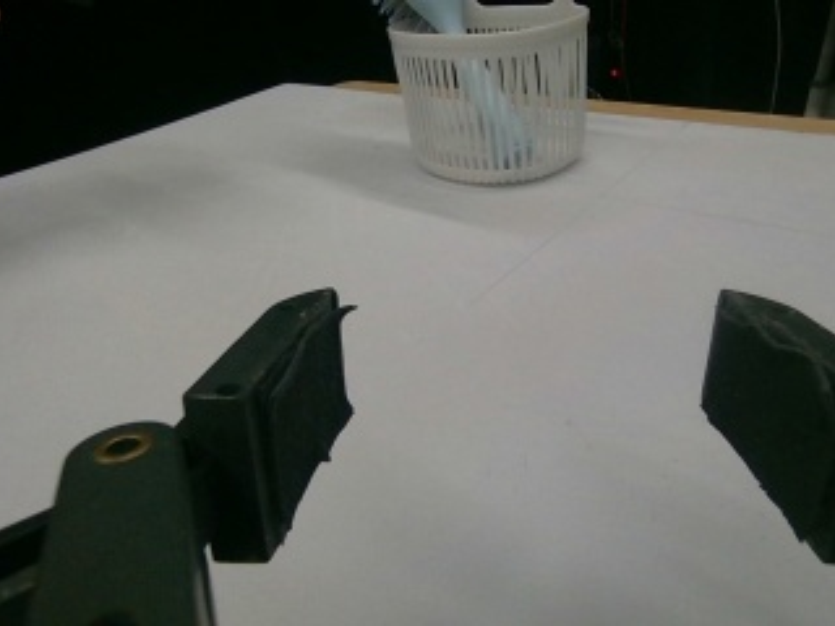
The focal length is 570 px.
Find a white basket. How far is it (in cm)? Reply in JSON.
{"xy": [494, 82], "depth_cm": 32.8}
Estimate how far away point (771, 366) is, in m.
0.081
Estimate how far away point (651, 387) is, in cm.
20.8
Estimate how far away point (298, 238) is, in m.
0.342
